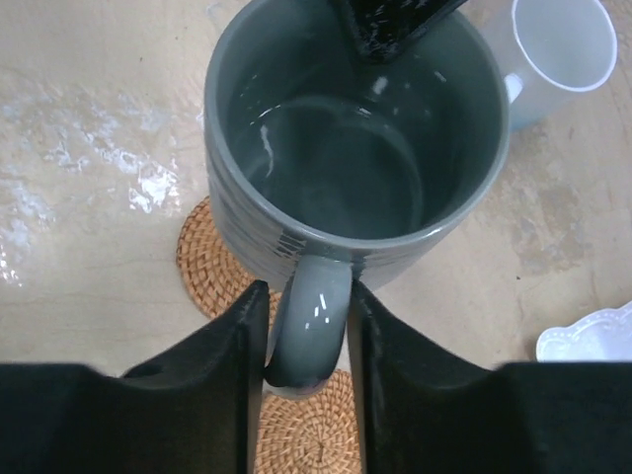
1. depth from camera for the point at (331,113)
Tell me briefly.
The depth of the point at (331,113) is 17 centimetres.
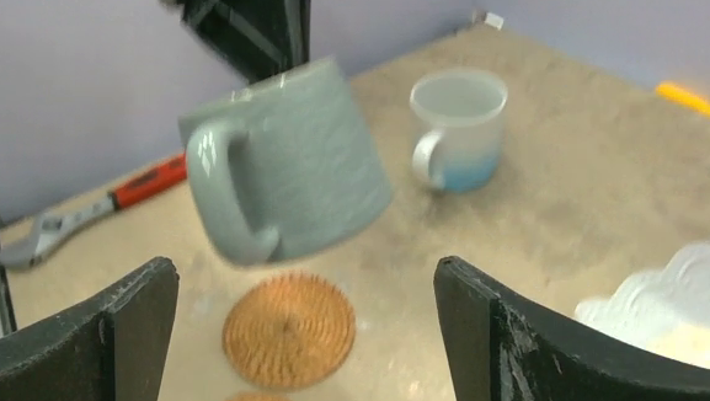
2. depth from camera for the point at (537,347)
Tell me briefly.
The depth of the point at (537,347) is 9 centimetres.
